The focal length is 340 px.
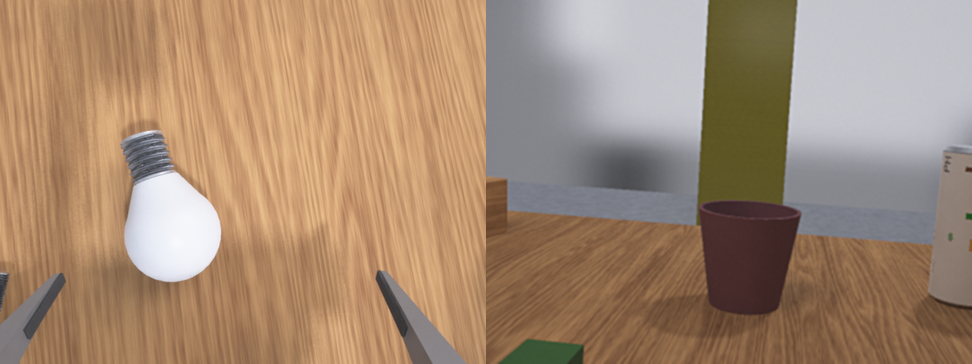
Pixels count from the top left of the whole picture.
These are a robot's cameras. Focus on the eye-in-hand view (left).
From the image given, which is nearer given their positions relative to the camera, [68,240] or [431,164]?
[68,240]

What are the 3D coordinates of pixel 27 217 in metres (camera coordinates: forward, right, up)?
(0.133, -0.084, -0.014)

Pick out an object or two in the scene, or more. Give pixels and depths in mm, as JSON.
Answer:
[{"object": "bulb", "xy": [165, 214], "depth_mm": 112}]

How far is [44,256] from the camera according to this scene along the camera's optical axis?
5.22 inches

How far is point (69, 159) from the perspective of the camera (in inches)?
5.48

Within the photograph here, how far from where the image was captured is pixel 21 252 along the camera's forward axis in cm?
13.1

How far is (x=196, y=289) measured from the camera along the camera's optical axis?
0.14 meters

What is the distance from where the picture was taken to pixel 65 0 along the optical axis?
0.15 meters

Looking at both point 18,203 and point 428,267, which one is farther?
point 428,267

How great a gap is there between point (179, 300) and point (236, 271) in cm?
2.7

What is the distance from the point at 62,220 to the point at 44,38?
0.251 feet

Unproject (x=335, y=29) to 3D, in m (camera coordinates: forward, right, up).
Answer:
(0.175, 0.047, 0.078)

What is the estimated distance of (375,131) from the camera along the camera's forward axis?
0.17 meters

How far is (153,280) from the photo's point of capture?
0.460 feet

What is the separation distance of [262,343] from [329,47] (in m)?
0.14

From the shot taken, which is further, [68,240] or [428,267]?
[428,267]

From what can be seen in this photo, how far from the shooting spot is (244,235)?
0.494ft
